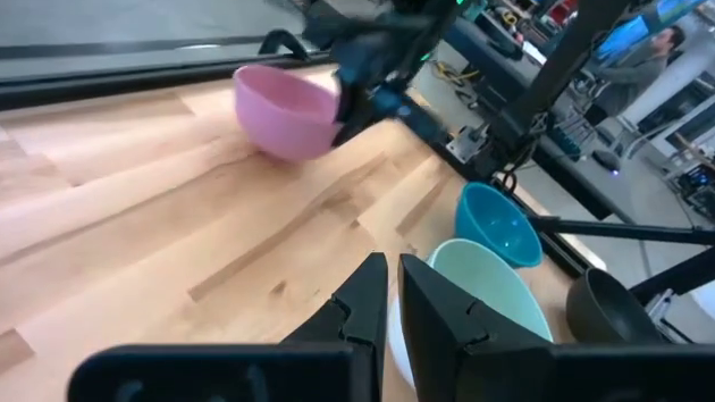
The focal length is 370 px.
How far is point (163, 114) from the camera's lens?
418mm

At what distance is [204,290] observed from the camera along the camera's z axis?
315 mm

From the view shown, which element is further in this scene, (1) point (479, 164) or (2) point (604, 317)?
(1) point (479, 164)

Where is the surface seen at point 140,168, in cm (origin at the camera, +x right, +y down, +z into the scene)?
(-21.2, -3.2, 35.7)

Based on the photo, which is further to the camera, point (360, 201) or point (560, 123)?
point (560, 123)

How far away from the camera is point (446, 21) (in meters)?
0.350

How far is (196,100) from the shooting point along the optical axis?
461 mm

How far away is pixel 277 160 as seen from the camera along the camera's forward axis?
1.536ft

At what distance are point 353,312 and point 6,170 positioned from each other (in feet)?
1.191

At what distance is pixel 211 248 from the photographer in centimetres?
34.4

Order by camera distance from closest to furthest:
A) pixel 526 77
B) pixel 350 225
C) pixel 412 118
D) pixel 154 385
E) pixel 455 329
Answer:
pixel 154 385, pixel 455 329, pixel 412 118, pixel 350 225, pixel 526 77

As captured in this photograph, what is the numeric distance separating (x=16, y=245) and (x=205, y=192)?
153 millimetres

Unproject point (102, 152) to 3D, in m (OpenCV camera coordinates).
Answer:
(-0.242, -0.046, 0.347)

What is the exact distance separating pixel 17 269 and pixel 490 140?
2.191ft

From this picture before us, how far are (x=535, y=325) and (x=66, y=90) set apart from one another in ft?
1.696

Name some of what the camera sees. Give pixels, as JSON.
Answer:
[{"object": "pink bowl", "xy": [286, 108]}]

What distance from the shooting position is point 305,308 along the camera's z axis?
355 mm

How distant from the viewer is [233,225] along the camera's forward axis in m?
0.372
